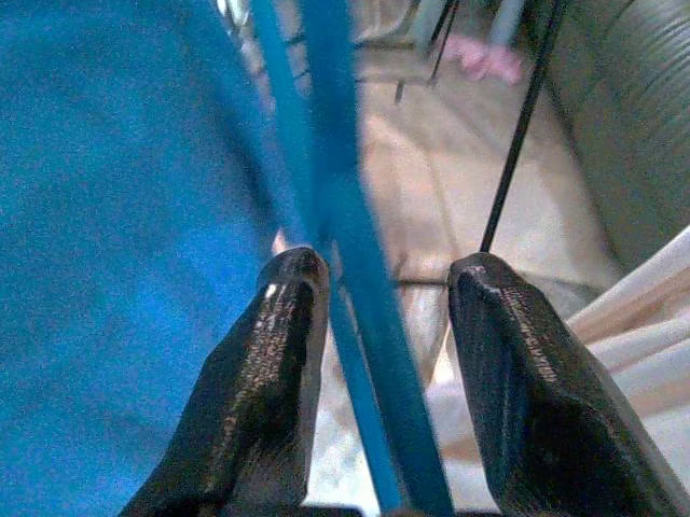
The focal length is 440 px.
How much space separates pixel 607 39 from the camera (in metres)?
0.81

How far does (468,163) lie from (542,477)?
40.10 inches

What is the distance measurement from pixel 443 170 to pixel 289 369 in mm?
985

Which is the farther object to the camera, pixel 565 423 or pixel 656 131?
pixel 656 131

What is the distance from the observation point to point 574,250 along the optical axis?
90.9 cm

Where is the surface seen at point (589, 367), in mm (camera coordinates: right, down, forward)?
(35, 16, 62)

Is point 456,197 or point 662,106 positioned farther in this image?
point 456,197

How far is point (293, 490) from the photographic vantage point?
0.07 m

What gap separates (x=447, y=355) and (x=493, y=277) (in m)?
0.76

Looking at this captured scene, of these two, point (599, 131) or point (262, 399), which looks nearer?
point (262, 399)

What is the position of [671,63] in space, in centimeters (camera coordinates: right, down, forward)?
(51.5, -30.5, 68.8)

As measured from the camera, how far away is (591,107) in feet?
2.83

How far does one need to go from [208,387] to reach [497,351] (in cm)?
4.6

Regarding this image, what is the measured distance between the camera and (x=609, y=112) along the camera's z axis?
814 mm

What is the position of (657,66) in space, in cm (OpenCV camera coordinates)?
(51.1, -31.1, 71.1)

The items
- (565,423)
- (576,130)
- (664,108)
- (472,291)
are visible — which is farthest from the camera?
(576,130)

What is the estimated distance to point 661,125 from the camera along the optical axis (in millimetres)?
694

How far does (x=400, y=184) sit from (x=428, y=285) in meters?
0.25

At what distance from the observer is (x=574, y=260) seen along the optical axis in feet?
2.94

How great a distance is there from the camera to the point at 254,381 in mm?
61

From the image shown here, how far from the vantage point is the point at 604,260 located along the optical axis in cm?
89.9

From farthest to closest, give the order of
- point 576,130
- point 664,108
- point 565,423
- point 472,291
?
point 576,130
point 664,108
point 472,291
point 565,423
